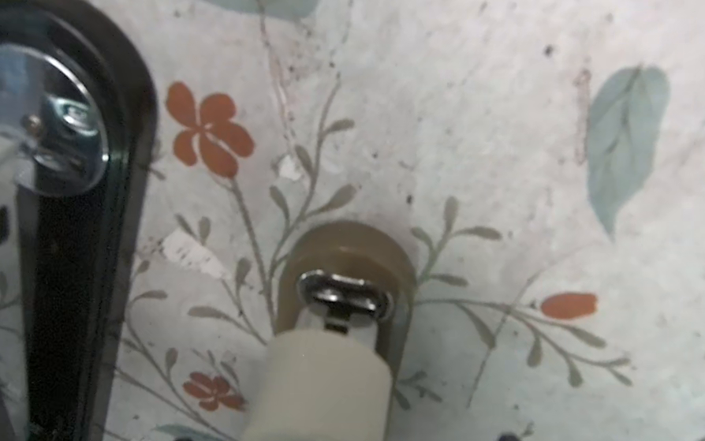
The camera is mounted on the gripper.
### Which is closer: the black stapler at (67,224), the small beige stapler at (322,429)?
The small beige stapler.

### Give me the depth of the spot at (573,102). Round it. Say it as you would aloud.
Nine centimetres.

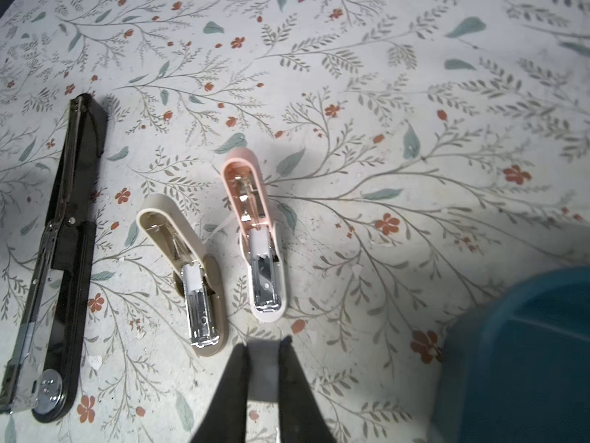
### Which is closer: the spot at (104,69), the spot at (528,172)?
The spot at (528,172).

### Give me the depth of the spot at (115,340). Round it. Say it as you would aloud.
Nineteen centimetres.

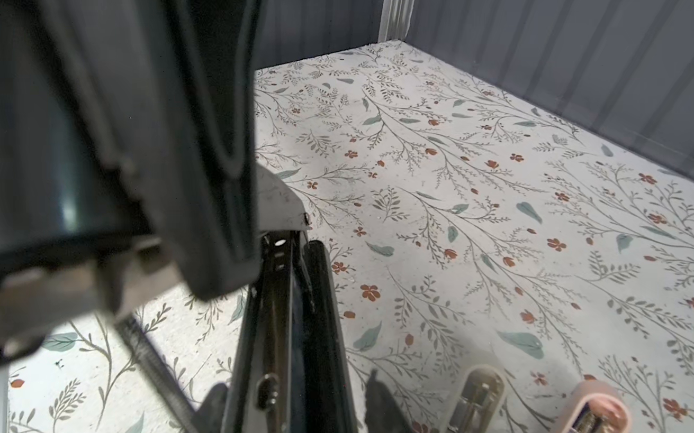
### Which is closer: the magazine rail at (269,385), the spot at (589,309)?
The magazine rail at (269,385).

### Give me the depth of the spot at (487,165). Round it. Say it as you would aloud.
Forty-seven centimetres.

